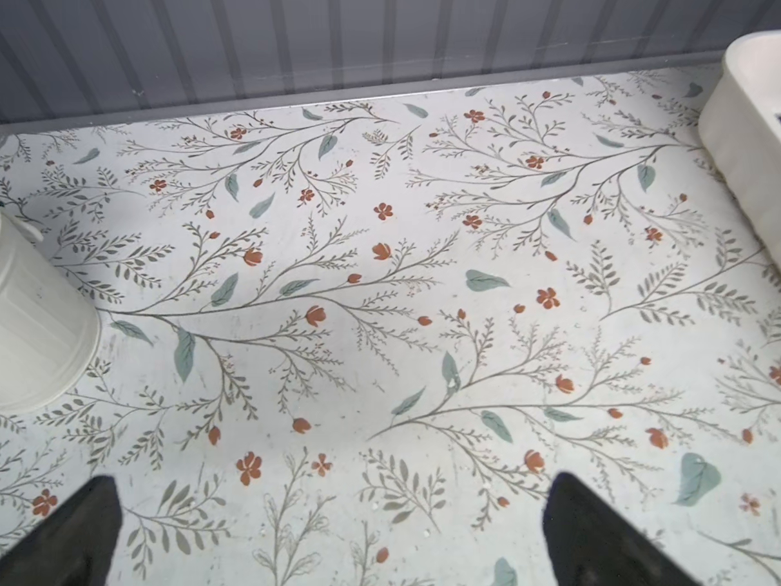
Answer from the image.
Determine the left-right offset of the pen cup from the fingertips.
left by 7.5 inches
